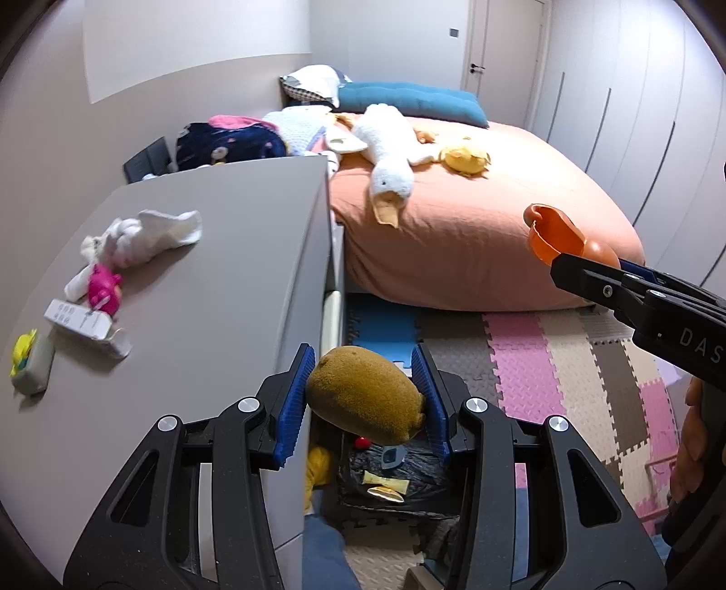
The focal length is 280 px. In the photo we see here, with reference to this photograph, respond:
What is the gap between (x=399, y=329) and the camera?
1.07m

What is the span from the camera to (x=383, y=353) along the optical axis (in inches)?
39.68

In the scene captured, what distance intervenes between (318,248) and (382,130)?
820 mm

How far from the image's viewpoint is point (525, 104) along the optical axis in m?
2.29

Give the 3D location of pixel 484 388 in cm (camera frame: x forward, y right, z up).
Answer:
(89.4, 42.7, -35.3)

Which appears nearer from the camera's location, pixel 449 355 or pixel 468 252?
pixel 468 252

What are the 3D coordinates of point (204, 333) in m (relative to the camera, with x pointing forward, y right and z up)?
(0.188, -0.123, -0.033)

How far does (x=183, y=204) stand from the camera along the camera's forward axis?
318mm

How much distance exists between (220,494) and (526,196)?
1198 mm

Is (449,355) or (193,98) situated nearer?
(193,98)

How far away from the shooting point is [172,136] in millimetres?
559

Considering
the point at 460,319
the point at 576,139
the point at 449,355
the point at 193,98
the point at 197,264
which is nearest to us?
the point at 197,264

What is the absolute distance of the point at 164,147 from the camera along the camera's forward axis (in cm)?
53.2

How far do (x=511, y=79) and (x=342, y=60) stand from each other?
5.972 feet

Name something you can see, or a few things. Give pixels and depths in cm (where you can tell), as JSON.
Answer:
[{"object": "black-lined trash bin", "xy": [395, 481], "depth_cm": 67.0}, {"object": "fuzzy brown kiwi", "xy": [363, 402], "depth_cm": 8.2}, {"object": "bed", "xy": [477, 218], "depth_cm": 83.6}, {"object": "white cloth", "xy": [141, 236], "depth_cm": 21.2}, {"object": "grey table", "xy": [218, 282], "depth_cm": 22.3}, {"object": "pink toy", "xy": [105, 288]}]

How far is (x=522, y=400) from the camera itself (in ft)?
2.80

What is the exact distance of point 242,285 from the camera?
0.728 ft

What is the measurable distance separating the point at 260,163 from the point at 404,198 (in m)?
0.49
